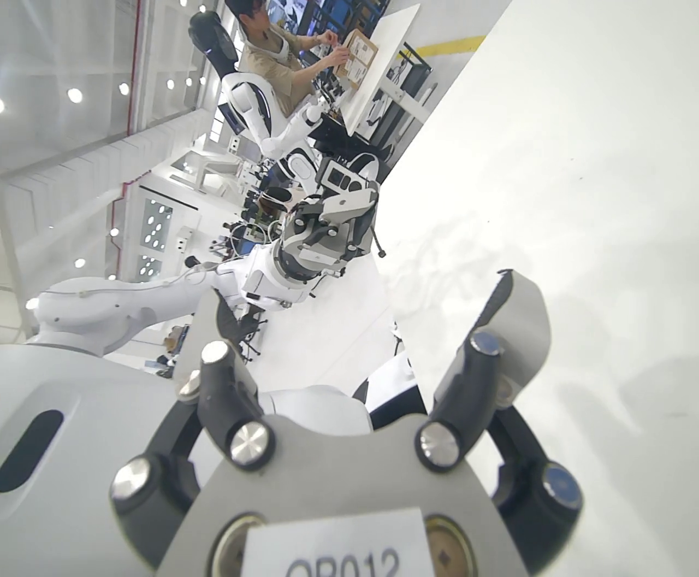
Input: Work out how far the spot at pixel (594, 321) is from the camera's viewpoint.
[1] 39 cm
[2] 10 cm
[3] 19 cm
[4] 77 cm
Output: [3]
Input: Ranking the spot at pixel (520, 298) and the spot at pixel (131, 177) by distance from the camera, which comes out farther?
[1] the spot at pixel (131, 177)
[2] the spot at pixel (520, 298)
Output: [1]
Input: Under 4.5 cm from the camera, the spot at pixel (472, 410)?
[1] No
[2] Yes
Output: [1]
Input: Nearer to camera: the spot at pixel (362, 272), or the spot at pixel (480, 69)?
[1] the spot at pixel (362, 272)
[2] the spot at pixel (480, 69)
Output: [2]
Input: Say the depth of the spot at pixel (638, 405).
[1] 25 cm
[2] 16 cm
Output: [2]
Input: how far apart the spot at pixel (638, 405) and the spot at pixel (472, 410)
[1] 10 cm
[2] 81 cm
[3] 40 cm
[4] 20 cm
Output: [4]
